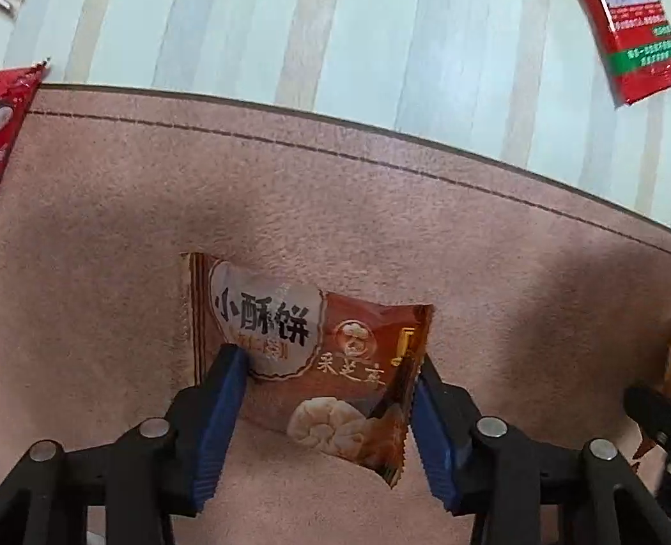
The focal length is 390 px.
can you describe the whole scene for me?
a small brown snack packet with chinese writing and a picture of a pastry lies on a brownish-pink mat, between two blue-padded gripper fingers. the mat has a curved edge with a stitch-like line, and beyond it is a pale striped surface. parts of red packets show near the top right and left edges, and there's a bit of another gripper-like black part at the right.
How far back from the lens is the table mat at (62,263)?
12.4 centimeters
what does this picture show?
a gripper with blue pads reaching around a small brown snack packet on a brownish mat.
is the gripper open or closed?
it's open, with its fingers apart on either side of a packet.
